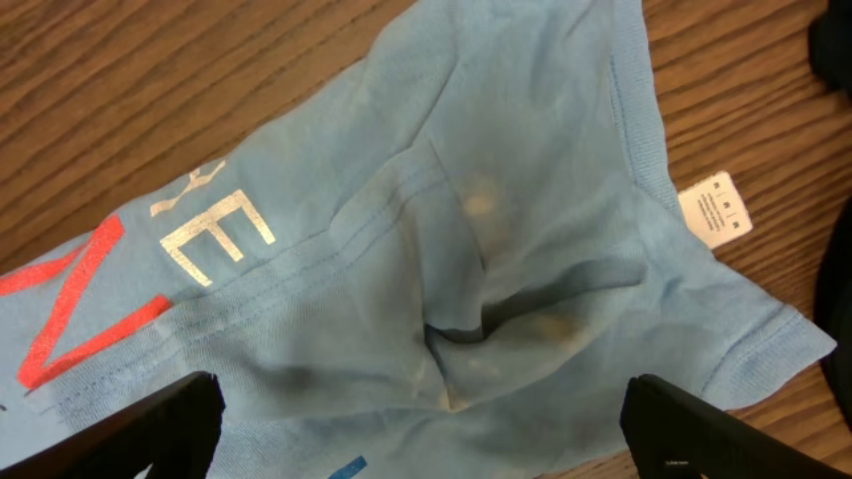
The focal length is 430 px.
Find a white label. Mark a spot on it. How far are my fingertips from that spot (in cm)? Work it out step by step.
Where the fingertips would meet: pixel (421, 396), depth ≈ 9.5 cm
White label: pixel (711, 201), depth ≈ 17.0 cm
Forward = object depth - fingertip depth = 17.0 - 9.5 = 7.5 cm
Right of the fingertips ≈ 11.5 cm
Down from the fingertips ≈ -4.9 cm
Straight-line distance = sqrt(forward^2 + right^2 + down^2) = sqrt(7.5^2 + 11.5^2 + (-4.9)^2) = 14.6 cm
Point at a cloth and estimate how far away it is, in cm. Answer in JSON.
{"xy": [424, 272], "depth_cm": 15.6}
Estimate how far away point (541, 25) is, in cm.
14.8
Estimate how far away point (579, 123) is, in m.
0.151
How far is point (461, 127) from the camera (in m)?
0.153
